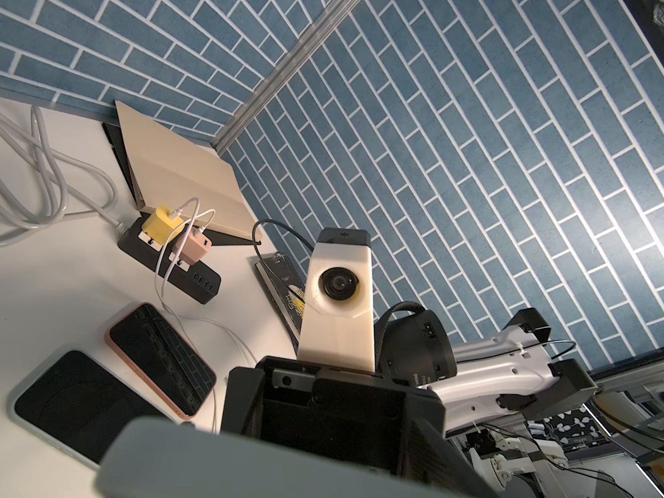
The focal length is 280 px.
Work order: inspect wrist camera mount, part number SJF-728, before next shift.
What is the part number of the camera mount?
SJF-728
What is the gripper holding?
The gripper doesn't appear to be holding anything.
How far off is the pink-cased phone @ (x=161, y=359) from whoever took this picture? (in millimetres)
~329 millimetres
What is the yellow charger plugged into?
The black power strip.
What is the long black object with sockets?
It is a power strip.
